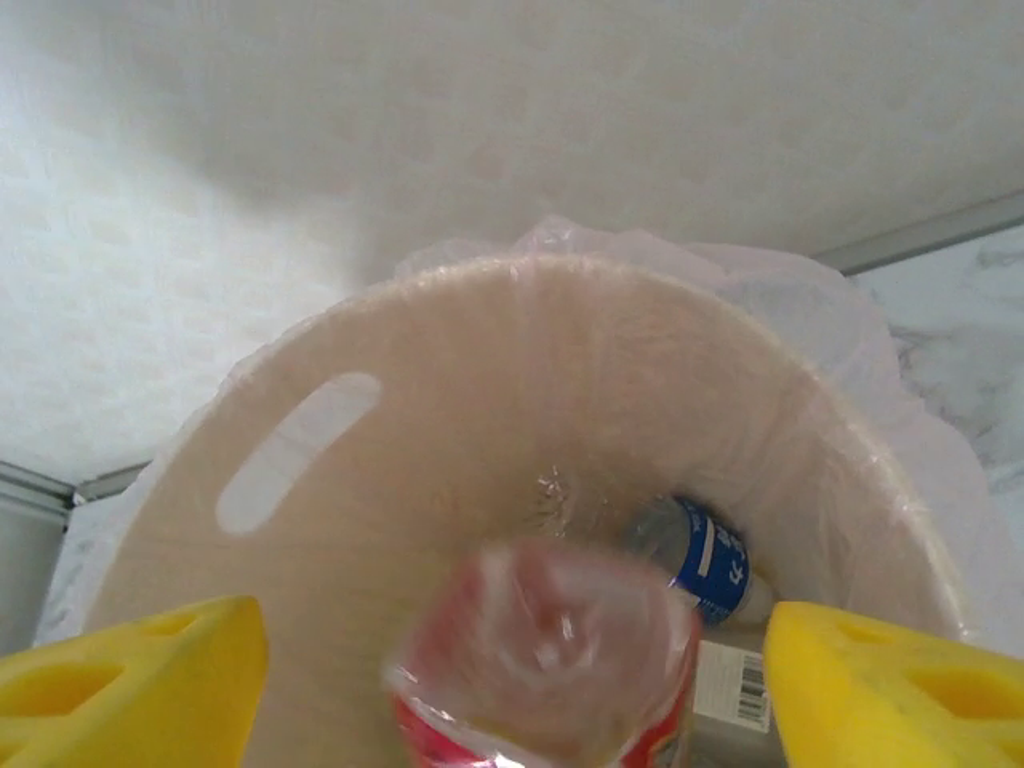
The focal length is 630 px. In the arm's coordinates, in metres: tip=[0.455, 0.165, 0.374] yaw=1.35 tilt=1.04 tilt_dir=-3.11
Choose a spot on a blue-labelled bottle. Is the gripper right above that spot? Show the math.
Blue-labelled bottle: at (704, 560)
Going straight down, the gripper lands at: (736, 732)
Offset right in the image ≈ 0.000 m
Offset up in the image ≈ 0.075 m
Image right, in the arm's axes = (cos(yaw), sin(yaw)) = (cos(1.35), sin(1.35)) = (0.219, 0.976)
Image up, in the arm's axes = (-sin(yaw), cos(yaw)) = (-0.976, 0.219)
Move = offset right × image right + offset up × image up = 0.000 × (0.219, 0.976) + 0.075 × (-0.976, 0.219) = (-0.073, 0.016) m
Target = tip + move = (0.455, 0.165) + (-0.073, 0.016) = (0.382, 0.181) m
Length of the move = √((-0.073)² + 0.016²) = 0.075 m
Lined up (within 0.02 m)? 0.075 ≥ 0.02, so no
